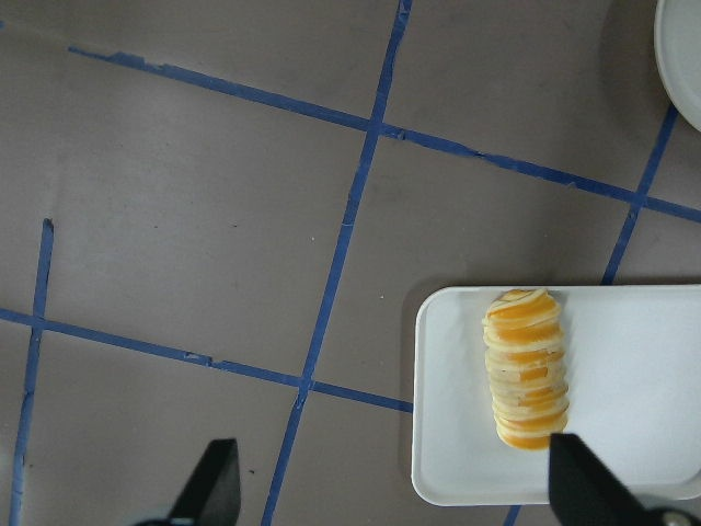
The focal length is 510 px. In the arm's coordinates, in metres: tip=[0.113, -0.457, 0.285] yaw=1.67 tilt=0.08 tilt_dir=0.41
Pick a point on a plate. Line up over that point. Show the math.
Plate: at (631, 336)
Going straight down, the gripper lands at: (359, 269)
Gap right in the picture: about 0.245 m
Gap up in the picture: about -0.070 m
Picture right, in the arm's axes = (cos(yaw), sin(yaw)) = (cos(1.67), sin(1.67)) = (-0.099, 0.995)
Picture up, in the arm's axes = (-sin(yaw), cos(yaw)) = (-0.995, -0.099)
Move = gap right * picture right + gap up * picture up = 0.245 * (-0.099, 0.995) + (-0.070) * (-0.995, -0.099) = (0.045, 0.251) m
Goal = tip + move = (0.113, -0.457) + (0.045, 0.251) = (0.158, -0.206) m
Length of the move = sqrt(0.045^2 + 0.251^2) = 0.255 m
Lined up to begin with (within 0.02 m)? 0.255 >= 0.02, so no
